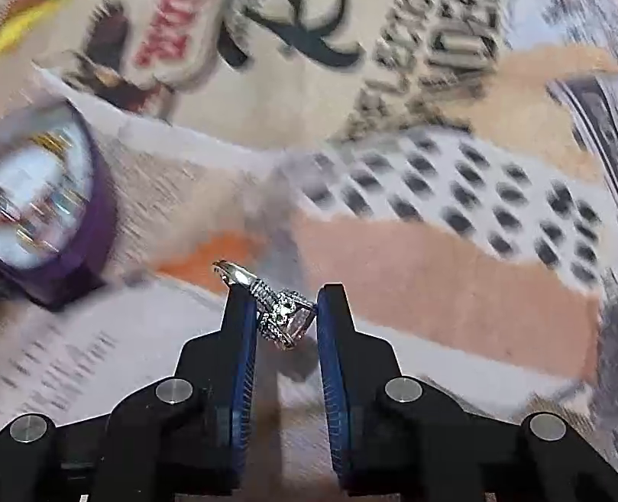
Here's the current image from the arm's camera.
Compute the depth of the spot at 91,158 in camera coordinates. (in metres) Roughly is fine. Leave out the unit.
0.20
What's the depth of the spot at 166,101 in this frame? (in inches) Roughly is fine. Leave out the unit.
10
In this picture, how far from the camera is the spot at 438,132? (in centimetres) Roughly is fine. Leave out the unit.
18
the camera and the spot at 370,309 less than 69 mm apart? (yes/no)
No.
